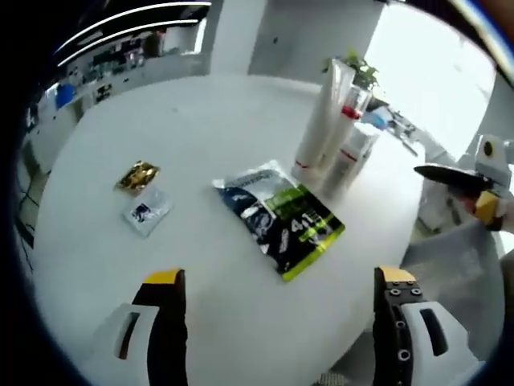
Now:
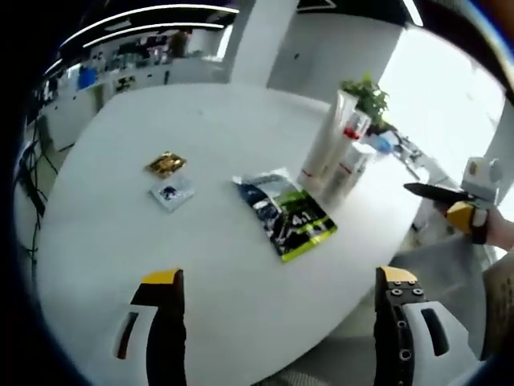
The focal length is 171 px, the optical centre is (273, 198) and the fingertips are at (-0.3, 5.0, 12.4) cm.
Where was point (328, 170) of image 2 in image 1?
[326, 158]
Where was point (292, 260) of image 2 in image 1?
[295, 277]
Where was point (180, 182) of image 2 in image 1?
[153, 197]
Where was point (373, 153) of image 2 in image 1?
[378, 134]
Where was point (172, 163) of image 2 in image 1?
[144, 174]
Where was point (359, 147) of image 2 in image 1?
[362, 128]
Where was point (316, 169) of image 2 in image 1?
[313, 158]
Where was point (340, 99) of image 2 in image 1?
[335, 73]
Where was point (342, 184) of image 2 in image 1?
[346, 174]
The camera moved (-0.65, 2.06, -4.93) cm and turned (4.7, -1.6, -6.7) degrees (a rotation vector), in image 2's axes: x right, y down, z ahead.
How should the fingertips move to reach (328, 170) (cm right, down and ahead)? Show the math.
Same point in image 1: (326, 158)
Lens distortion: small
Corrected for the turn = (326, 158) rotated by (-4.7, 1.6, 6.7) degrees = (334, 179)
Disparity in y = 179 - 170 = 9 px, too small to triangulate
Depth by eye ≈ 31.0 cm
Right of the camera ≈ 10.3 cm
Down from the camera ≈ -5.3 cm
Offset = (right, down, depth) - fingertips = (10.3, -5.3, 31.0) - (-0.3, 5.0, 12.4) = (10.6, -10.3, 18.6) cm
Is that point where the fingertips would close? no
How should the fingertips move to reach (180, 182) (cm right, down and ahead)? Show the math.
Same point in image 1: (153, 197)
Lens distortion: too large to triangulate
Depth by eye ≈ 24.3 cm
Right of the camera ≈ -15.0 cm
Down from the camera ≈ -2.6 cm
Offset = (right, down, depth) - fingertips = (-15.0, -2.6, 24.3) - (-0.3, 5.0, 12.4) = (-14.7, -7.6, 11.9) cm
Is that point where the fingertips would close? no
